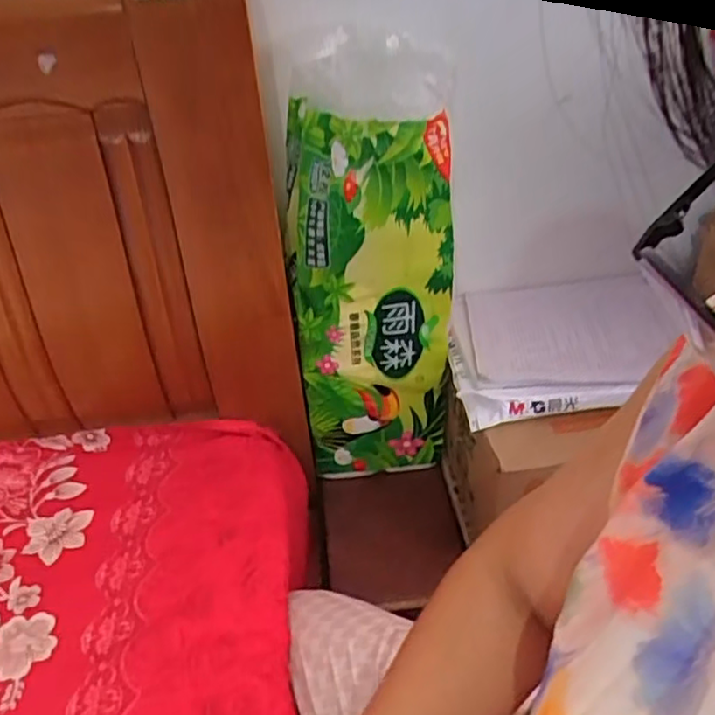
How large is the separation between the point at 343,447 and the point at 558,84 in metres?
0.56

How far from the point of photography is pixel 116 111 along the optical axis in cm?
66.4

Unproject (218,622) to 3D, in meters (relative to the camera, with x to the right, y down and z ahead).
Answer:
(-0.146, 0.279, 0.696)

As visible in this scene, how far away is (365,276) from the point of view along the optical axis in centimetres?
78.2

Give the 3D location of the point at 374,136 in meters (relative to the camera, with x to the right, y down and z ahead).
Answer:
(0.017, -0.222, 0.667)

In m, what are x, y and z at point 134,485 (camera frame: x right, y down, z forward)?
(-0.284, 0.163, 0.841)

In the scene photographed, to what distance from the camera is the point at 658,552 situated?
0.28 meters

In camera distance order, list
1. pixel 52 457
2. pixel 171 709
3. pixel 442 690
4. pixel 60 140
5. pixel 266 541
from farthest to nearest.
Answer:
1. pixel 52 457
2. pixel 266 541
3. pixel 60 140
4. pixel 171 709
5. pixel 442 690

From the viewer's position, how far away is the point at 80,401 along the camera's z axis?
89.1cm

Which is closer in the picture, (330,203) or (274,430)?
(330,203)

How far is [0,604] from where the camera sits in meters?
0.73

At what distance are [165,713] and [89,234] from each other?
519mm

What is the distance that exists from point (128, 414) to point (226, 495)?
21.0 cm

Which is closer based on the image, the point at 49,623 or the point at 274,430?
the point at 49,623

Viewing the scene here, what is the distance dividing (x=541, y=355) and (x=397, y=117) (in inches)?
13.70

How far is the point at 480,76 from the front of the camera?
2.270 ft

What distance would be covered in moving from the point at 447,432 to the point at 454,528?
0.450ft

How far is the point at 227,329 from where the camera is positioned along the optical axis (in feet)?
2.65

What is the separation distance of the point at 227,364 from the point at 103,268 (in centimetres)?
19.0

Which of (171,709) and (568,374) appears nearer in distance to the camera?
(171,709)

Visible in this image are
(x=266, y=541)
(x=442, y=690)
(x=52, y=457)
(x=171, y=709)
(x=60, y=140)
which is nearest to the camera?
(x=442, y=690)

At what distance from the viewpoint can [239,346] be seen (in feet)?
2.71

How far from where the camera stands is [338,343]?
84.6 centimetres
